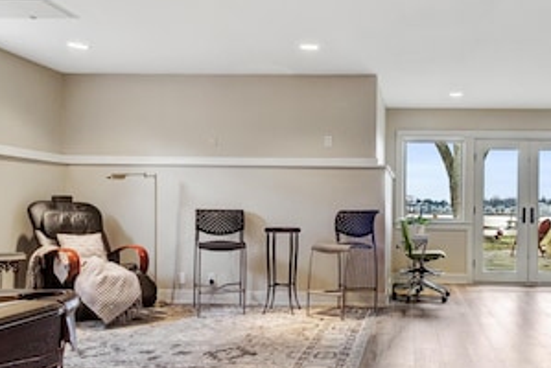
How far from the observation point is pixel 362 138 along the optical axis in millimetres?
5448

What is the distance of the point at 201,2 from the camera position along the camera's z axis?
154 inches

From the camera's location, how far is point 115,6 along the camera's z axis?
4.14 meters

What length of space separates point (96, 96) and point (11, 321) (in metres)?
5.28

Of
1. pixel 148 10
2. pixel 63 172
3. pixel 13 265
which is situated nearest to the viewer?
pixel 148 10

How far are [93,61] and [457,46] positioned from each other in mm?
3487

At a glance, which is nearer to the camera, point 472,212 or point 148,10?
point 148,10

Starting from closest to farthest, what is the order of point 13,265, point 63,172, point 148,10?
point 148,10
point 13,265
point 63,172

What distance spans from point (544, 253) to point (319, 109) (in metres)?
3.79

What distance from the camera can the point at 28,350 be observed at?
1237mm

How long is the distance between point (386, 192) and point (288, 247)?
3.87 ft

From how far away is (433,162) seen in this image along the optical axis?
712cm

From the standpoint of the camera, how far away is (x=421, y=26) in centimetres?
398

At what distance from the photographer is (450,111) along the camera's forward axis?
23.0 feet

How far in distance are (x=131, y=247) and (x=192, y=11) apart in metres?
2.25

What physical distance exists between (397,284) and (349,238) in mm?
1384

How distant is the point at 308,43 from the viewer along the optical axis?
4611 millimetres

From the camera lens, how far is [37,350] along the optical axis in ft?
4.16

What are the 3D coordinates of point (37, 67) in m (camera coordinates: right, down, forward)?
(-2.22, -1.11, 5.91)

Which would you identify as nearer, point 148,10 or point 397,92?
point 148,10

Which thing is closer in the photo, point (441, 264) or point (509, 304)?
point (509, 304)

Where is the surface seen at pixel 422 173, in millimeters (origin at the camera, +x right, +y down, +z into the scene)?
(2087, -145, 7164)

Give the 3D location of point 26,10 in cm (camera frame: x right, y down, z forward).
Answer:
(-167, -120, 430)
